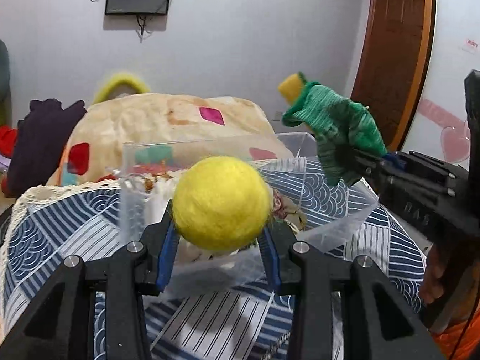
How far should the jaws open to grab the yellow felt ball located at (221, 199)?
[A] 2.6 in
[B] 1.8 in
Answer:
[B]
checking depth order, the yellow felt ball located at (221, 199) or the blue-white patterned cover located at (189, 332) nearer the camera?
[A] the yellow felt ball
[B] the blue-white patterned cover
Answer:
[A]
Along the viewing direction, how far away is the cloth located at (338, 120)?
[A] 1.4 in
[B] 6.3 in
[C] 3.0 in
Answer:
[B]
